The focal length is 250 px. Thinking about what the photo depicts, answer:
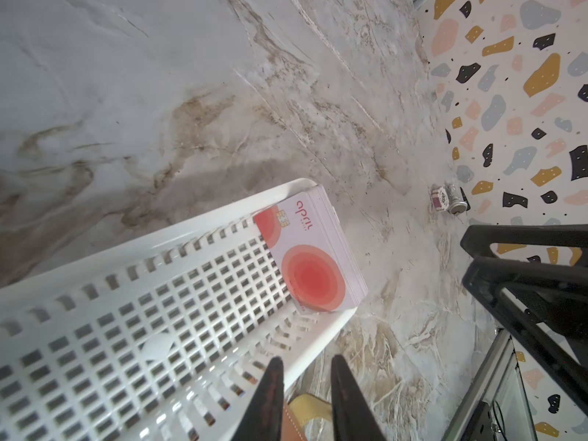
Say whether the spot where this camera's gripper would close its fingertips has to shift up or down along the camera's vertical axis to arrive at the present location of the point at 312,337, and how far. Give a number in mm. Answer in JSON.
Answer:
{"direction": "down", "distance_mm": 21}

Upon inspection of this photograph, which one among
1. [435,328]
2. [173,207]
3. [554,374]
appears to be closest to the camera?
[554,374]

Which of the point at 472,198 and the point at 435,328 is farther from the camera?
the point at 472,198

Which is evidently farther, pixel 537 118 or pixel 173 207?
pixel 537 118

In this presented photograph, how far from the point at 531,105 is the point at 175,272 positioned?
641 millimetres

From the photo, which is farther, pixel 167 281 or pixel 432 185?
pixel 432 185

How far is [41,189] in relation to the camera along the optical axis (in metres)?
0.14

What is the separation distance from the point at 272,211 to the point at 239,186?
0.04 metres

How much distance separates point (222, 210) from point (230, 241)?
45 mm

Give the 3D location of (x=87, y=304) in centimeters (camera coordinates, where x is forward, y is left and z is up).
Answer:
(13.4, 10.7, -4.1)

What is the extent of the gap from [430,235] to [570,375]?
298 mm

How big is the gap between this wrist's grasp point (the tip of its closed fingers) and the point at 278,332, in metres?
0.10

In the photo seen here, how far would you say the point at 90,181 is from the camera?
0.15 m

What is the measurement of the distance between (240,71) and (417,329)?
1.104 feet

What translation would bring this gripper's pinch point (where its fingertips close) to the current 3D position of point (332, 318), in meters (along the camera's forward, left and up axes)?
(0.088, -0.024, -0.013)

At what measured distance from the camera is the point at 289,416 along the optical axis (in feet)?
0.60

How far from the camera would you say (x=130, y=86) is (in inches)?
6.72

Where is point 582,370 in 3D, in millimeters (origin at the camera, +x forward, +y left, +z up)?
(98, -126, -60)

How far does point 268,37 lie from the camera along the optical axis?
0.25 m

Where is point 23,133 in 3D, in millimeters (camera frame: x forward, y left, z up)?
(137, 137, 41)

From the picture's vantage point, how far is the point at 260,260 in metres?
0.20

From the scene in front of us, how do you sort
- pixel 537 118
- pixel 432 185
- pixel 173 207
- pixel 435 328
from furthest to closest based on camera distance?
pixel 537 118
pixel 432 185
pixel 435 328
pixel 173 207

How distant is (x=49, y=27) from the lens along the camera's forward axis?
0.503 ft

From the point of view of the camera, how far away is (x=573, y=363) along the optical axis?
98 millimetres

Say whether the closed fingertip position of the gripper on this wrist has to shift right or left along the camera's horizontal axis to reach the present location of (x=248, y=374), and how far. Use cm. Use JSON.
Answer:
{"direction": "left", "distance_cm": 3.4}

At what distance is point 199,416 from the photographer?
139 millimetres

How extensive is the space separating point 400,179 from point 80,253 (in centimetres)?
34.9
